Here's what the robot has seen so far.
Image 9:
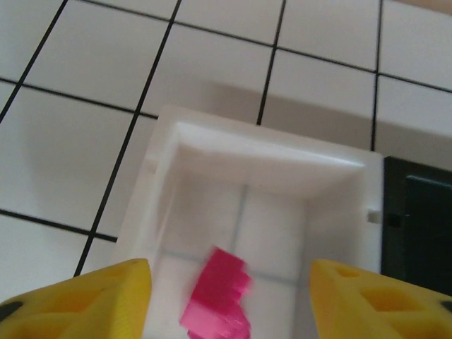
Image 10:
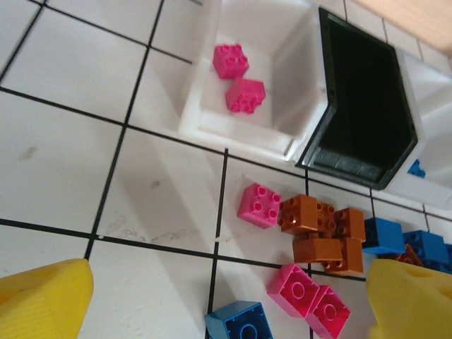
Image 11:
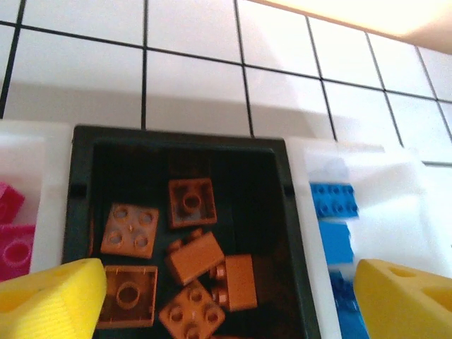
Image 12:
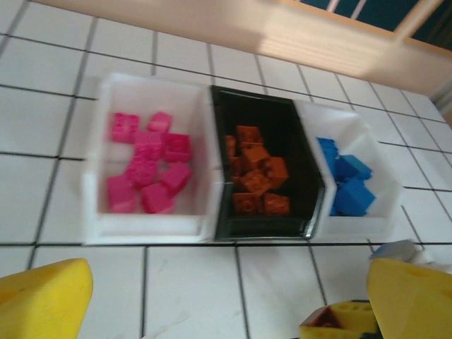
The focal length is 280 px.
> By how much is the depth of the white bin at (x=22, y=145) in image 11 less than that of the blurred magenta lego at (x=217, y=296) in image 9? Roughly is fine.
3 centimeters
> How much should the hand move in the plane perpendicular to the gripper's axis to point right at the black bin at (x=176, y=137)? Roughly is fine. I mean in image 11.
left: 3 centimeters, up: 2 centimeters
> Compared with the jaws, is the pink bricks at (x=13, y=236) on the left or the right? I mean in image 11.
left
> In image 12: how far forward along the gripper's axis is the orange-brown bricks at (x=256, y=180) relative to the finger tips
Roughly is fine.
24 centimeters
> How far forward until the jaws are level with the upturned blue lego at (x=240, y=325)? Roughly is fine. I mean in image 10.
5 centimeters
